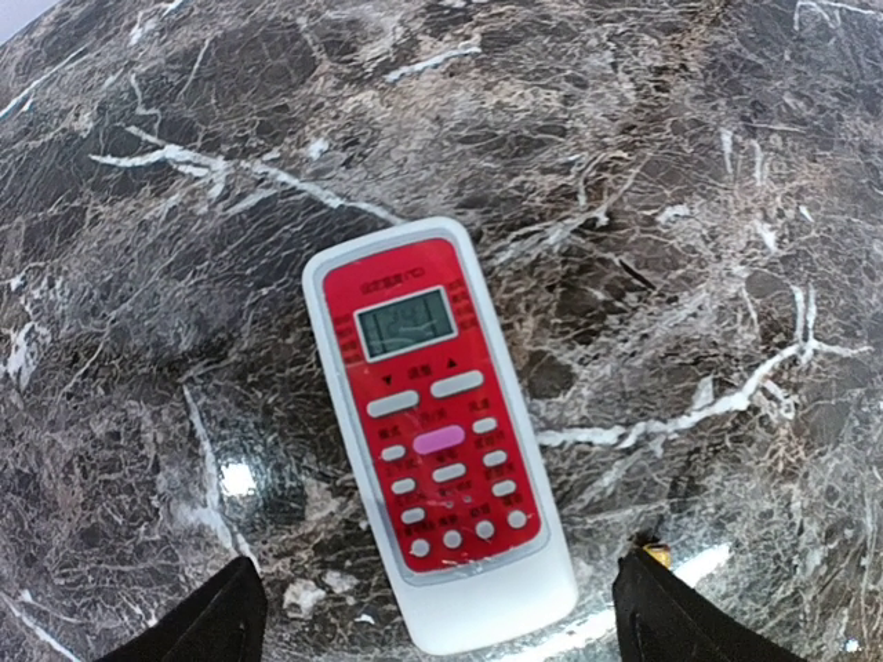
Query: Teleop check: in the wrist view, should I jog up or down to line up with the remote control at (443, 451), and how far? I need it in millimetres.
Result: up 3 mm
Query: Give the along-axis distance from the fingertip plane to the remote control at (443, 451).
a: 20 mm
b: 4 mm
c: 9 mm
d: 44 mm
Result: d
